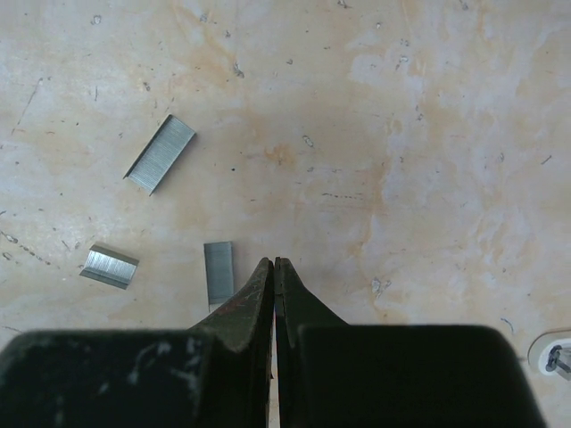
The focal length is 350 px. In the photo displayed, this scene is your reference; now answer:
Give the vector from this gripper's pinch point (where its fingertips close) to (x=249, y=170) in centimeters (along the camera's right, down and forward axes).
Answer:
(-1.3, -4.1, 0.9)

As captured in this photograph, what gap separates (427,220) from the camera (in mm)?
186

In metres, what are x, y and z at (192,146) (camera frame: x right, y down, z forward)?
(-0.040, -0.030, 0.150)

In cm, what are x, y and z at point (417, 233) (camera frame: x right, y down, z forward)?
(7.1, 0.9, 18.6)

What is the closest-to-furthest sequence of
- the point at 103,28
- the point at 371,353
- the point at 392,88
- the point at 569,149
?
the point at 371,353
the point at 103,28
the point at 392,88
the point at 569,149

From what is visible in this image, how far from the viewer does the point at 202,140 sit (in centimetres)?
15.0

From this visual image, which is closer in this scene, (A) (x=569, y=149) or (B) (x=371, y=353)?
(B) (x=371, y=353)

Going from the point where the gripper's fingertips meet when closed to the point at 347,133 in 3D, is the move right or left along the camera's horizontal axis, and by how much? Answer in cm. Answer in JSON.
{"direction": "right", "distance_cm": 3.3}

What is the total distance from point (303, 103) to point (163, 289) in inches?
4.20

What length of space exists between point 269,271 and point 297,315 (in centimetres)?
4.0

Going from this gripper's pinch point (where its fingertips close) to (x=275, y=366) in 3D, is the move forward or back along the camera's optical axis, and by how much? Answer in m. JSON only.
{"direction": "back", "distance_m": 0.075}

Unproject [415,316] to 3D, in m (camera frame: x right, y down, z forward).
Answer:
(0.075, 0.057, 0.200)

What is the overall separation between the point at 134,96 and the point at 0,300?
104 mm

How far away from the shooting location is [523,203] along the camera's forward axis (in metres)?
0.197

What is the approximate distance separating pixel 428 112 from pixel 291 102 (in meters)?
0.069

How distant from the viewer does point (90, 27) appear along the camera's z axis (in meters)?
0.131

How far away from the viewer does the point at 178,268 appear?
0.531 feet

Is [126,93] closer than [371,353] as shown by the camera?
No

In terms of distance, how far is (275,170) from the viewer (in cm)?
16.1

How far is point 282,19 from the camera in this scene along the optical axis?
14.5 cm

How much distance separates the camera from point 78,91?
13.5 cm

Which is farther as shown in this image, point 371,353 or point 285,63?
point 285,63

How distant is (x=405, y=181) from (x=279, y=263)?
0.083 meters

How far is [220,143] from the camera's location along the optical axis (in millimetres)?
152

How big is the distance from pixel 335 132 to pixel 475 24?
85 millimetres

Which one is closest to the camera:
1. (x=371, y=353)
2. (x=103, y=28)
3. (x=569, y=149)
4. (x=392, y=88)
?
(x=371, y=353)

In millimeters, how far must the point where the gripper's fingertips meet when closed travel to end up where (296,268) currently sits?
29
